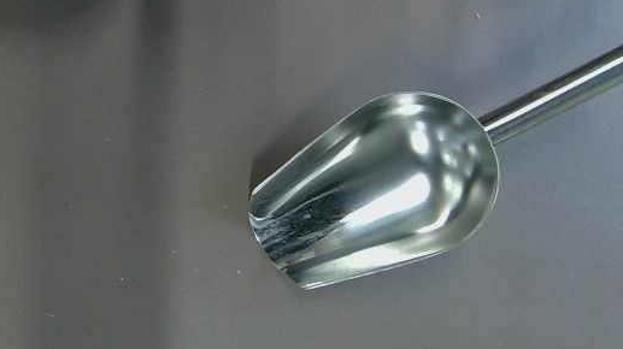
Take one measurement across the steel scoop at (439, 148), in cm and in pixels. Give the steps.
True size ≈ 8.7 cm
Edges: (424, 93), (465, 238)
Size in the image = sqrt((465 - 424)^2 + (238 - 93)^2) = 151 px
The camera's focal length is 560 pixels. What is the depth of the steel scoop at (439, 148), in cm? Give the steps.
Depth = focal length * true size / size in the image = 560 * 8.7 / 151 = 32.3 cm
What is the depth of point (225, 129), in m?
0.359
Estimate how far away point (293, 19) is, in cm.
35.8
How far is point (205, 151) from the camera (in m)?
0.359
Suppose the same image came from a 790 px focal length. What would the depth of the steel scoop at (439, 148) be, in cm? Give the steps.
Depth = focal length * true size / size in the image = 790 * 8.7 / 151 = 45.5 cm
